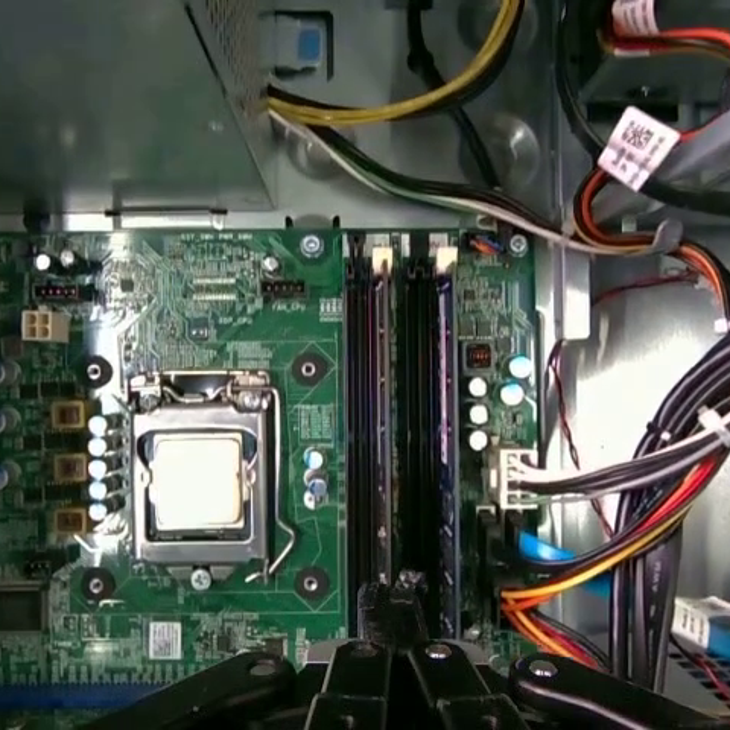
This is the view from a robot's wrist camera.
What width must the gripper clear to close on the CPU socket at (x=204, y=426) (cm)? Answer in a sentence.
The real width of the CPU socket at (x=204, y=426) is roughly 4.8 cm.
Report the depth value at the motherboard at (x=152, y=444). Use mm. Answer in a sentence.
The depth of the motherboard at (x=152, y=444) is 207 mm.
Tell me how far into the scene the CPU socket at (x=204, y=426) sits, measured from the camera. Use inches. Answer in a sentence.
The estimated depth of the CPU socket at (x=204, y=426) from the camera is 8.1 in.
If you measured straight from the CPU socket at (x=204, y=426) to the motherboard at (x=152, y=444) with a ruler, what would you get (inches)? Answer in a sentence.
The Euclidean distance from the CPU socket at (x=204, y=426) to the motherboard at (x=152, y=444) measures 0.7 in.
